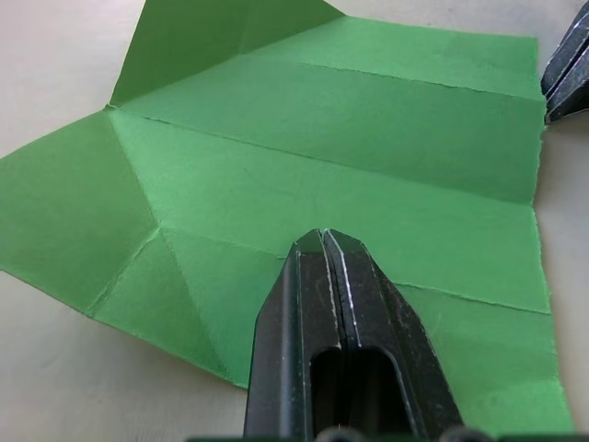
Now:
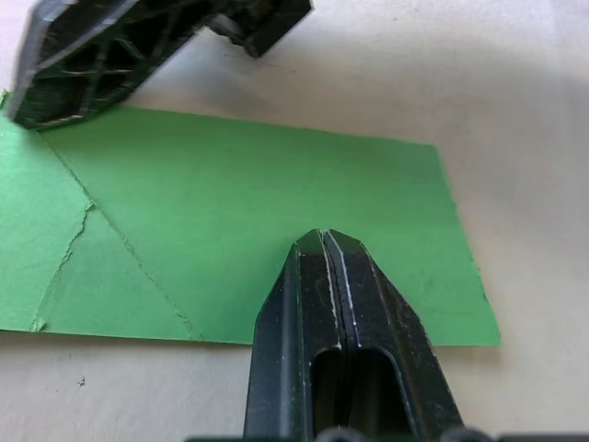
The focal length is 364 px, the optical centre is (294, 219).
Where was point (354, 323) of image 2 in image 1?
on the gripper
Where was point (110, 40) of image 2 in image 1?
moved
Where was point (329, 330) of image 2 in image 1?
on the gripper
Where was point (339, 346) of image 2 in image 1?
on the gripper
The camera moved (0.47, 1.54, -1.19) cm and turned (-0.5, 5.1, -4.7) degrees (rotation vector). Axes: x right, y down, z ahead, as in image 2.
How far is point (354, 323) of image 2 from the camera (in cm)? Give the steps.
Match in image 1: it moves with the camera, so can't triangulate
Depth ~ 6.2 cm
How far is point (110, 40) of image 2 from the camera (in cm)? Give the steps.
Match in image 1: it moved, so can't triangulate
Depth ~ 8.9 cm
